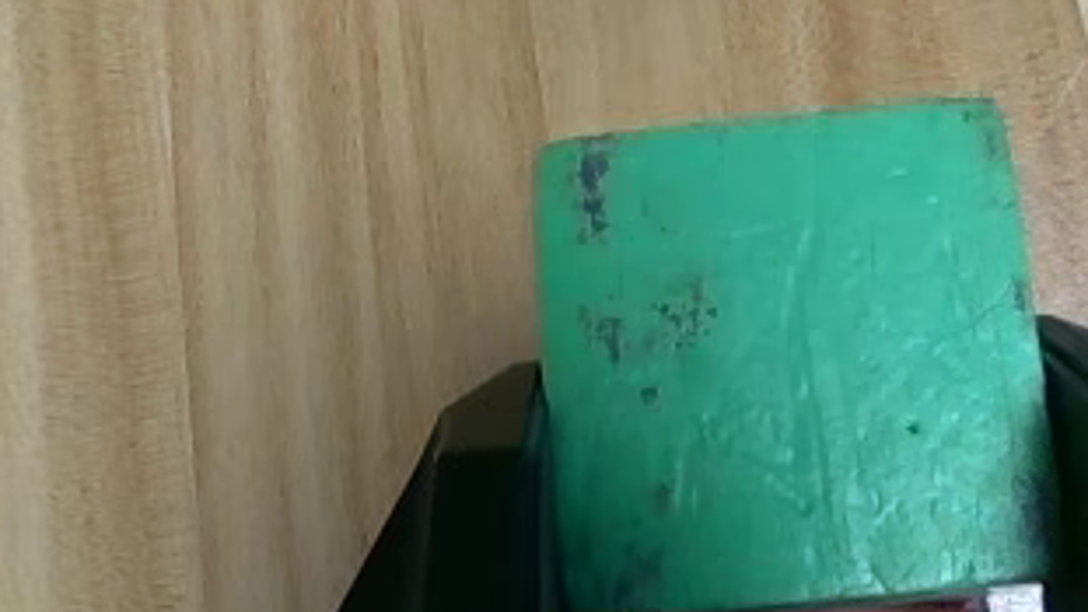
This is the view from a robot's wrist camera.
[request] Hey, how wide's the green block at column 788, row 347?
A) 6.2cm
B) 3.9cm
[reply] B
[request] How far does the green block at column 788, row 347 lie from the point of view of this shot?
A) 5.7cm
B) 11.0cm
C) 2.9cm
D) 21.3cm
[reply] B
